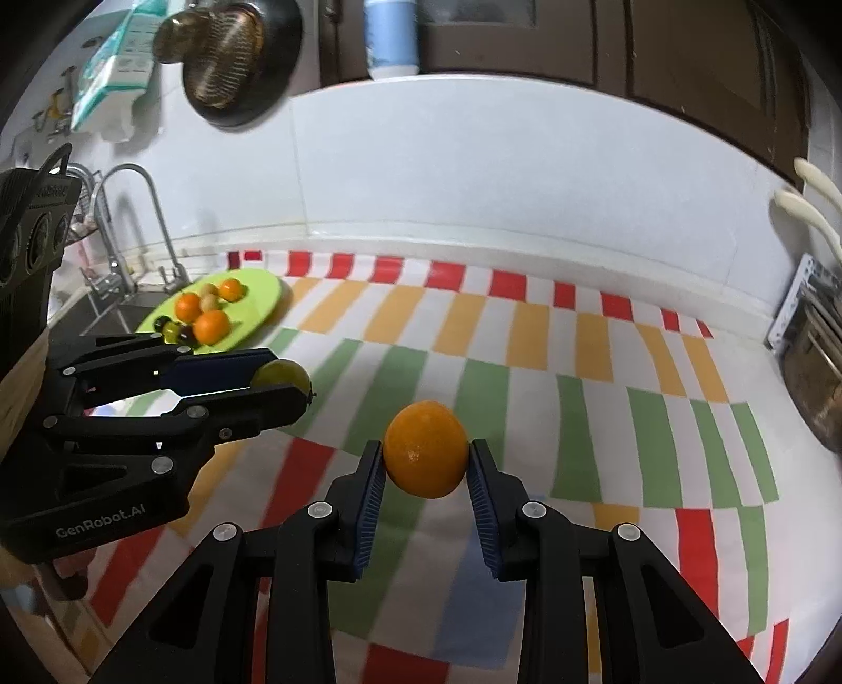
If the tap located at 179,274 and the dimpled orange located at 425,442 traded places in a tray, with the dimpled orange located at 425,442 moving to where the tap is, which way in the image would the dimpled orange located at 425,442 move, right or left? left
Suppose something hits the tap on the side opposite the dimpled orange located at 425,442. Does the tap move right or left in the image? right
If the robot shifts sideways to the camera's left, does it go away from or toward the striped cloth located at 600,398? away from
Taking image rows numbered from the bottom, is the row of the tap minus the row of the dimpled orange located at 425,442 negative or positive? positive
